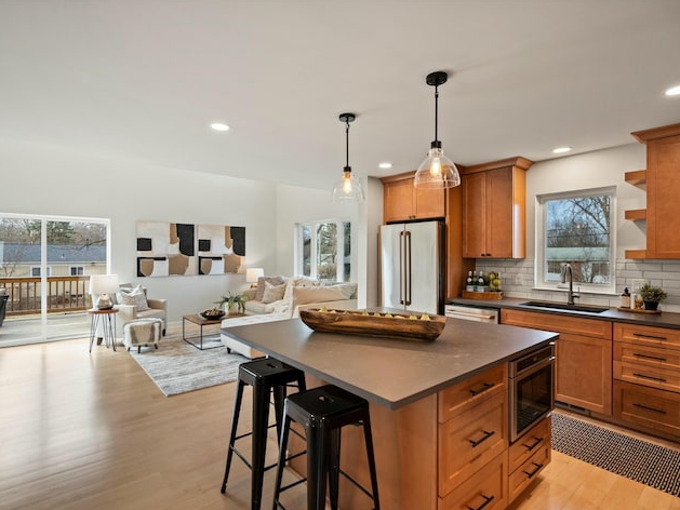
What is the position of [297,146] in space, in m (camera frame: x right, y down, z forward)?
(-0.40, -1.02, 3.41)

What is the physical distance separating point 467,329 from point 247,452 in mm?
1763

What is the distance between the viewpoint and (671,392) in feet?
8.60

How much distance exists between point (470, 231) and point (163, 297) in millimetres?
5549

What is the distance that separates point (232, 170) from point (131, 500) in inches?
130

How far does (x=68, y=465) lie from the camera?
239 cm

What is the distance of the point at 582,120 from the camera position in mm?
2717

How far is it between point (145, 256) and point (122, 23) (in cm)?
563

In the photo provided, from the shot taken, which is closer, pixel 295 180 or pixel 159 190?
pixel 295 180

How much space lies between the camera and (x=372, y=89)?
2231 millimetres

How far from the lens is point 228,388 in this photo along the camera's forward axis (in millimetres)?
3781

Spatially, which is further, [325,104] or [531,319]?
[531,319]

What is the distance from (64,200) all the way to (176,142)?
12.5 ft

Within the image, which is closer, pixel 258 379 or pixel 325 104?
pixel 258 379

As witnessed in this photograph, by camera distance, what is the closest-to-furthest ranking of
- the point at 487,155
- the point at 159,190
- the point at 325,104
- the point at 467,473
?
the point at 467,473
the point at 325,104
the point at 487,155
the point at 159,190

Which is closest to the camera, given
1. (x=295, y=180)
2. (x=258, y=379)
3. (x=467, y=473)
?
(x=467, y=473)

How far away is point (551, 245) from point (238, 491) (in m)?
3.70

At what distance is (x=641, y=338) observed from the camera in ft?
9.01

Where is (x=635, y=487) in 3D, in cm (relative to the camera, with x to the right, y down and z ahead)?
(178, 140, 217)

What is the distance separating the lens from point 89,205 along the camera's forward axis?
19.6ft

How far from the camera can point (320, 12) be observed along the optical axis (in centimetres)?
153

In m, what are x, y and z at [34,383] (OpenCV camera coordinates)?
(-3.29, 1.38, 3.90)

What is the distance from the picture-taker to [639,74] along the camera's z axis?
2015mm
